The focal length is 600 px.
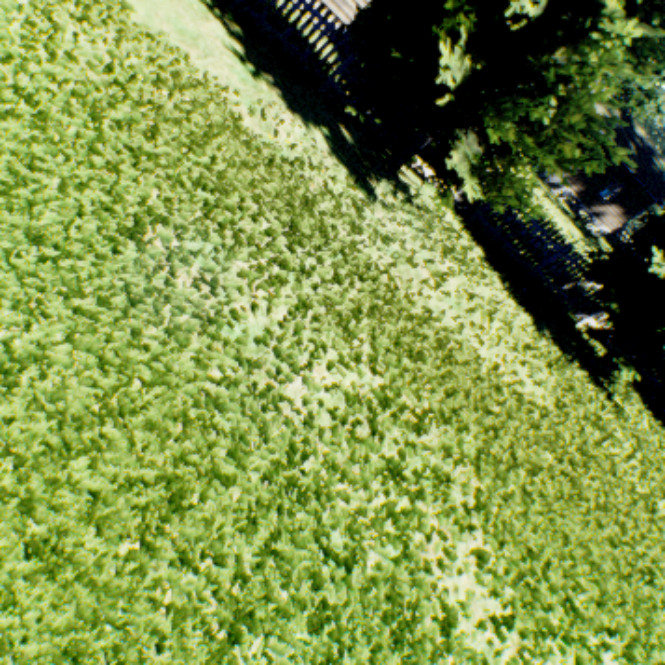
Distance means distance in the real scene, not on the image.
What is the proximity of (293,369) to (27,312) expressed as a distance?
245 centimetres

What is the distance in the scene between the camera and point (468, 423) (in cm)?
765

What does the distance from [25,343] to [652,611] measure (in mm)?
8454

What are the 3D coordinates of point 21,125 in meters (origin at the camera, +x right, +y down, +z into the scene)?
(-2.51, -1.67, 4.48)

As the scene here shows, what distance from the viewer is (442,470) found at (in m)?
6.55

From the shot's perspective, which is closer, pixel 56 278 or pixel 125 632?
pixel 125 632

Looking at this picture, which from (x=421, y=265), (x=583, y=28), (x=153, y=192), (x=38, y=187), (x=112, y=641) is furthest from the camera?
(x=421, y=265)

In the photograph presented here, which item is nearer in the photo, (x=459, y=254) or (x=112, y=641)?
(x=112, y=641)

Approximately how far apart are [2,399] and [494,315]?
31.3 ft

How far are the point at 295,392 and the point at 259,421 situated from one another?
0.70m

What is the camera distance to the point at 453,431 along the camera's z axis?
7.37 metres

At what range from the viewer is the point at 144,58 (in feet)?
22.6

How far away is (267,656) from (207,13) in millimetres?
9576

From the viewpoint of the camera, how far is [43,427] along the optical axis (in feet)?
11.2

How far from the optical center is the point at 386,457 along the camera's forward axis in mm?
5825

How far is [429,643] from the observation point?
16.0 ft

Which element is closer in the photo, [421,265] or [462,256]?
[421,265]

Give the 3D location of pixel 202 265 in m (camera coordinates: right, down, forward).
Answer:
(-1.21, -0.65, 5.44)

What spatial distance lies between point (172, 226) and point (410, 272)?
498cm

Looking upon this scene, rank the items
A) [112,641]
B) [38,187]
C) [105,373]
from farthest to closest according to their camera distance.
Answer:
[38,187], [105,373], [112,641]

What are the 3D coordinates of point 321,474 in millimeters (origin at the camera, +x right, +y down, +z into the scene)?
(-103, 1095, 5044)

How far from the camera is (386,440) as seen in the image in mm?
6143

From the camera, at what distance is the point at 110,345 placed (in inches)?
160
